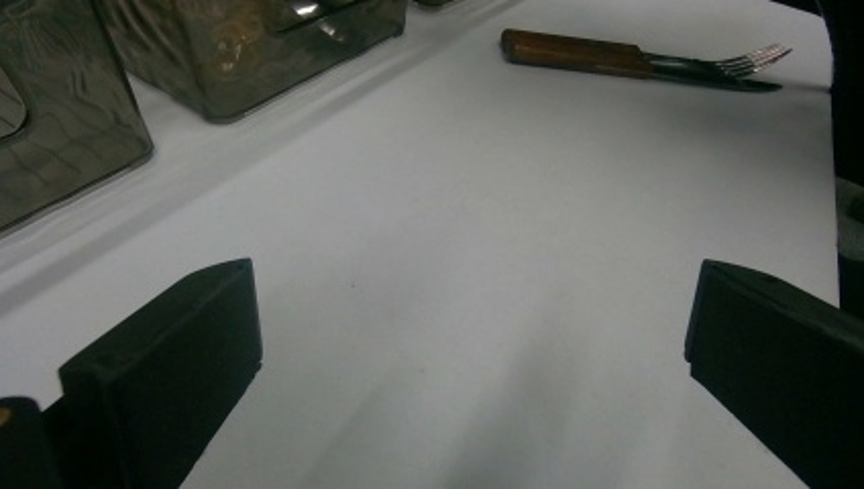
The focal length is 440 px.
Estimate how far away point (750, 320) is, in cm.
7.4
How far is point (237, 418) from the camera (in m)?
0.127
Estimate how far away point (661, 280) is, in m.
0.185
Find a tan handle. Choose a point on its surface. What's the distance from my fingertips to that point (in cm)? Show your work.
Where the fingertips would meet: at (469, 273), depth ~ 11.4 cm
Tan handle: at (532, 47), depth ~ 27.8 cm
Ahead = object depth - fingertip depth = 27.8 - 11.4 = 16.4 cm
Right of the fingertips ~ 5.4 cm
Down from the fingertips ~ -13.1 cm
Straight-line distance = sqrt(ahead**2 + right**2 + down**2) = sqrt(16.4**2 + 5.4**2 + (-13.1)**2) = 21.7 cm
